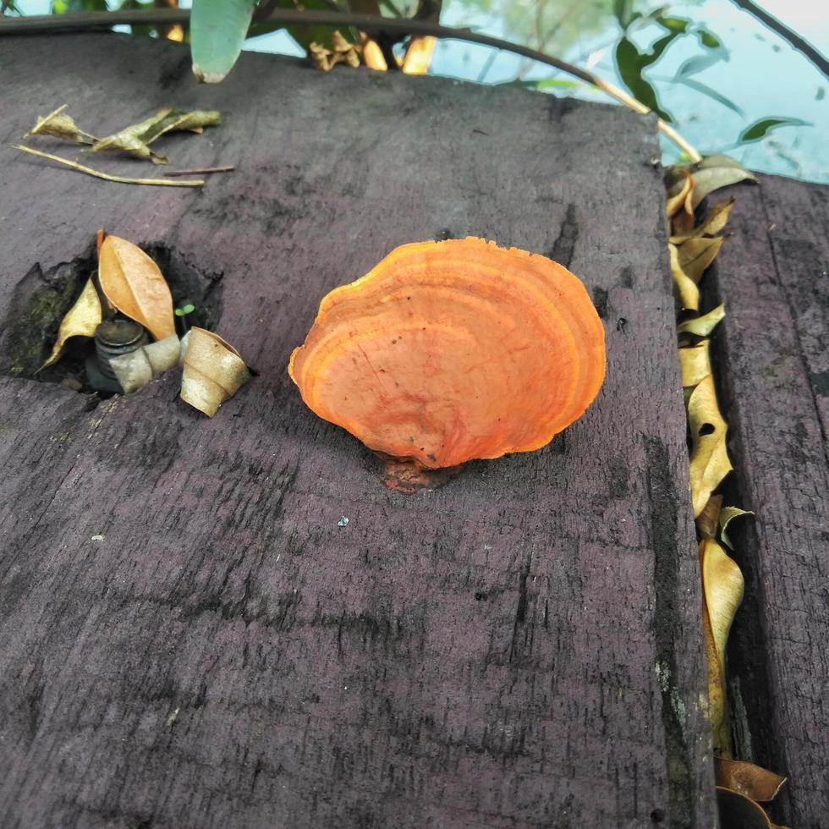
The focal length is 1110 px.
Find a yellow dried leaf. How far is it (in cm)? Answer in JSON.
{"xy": [718, 629], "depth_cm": 26.9}
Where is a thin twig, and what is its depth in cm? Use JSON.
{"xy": [107, 174], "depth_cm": 33.9}
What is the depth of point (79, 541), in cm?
25.4
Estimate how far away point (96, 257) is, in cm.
31.4
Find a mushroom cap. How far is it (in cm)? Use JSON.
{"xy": [453, 354], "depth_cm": 25.8}
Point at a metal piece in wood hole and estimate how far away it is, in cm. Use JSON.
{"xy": [117, 342], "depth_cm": 29.3}
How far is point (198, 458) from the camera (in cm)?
26.9
